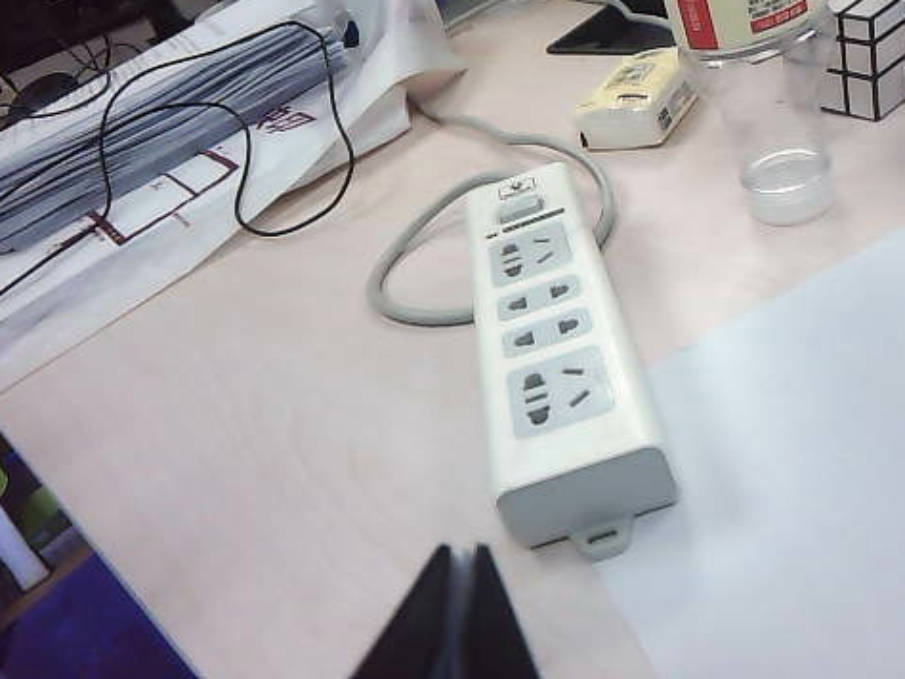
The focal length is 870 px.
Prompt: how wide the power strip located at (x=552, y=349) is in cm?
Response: 5.5 cm.

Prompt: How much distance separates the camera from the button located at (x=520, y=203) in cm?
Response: 40.4 cm.

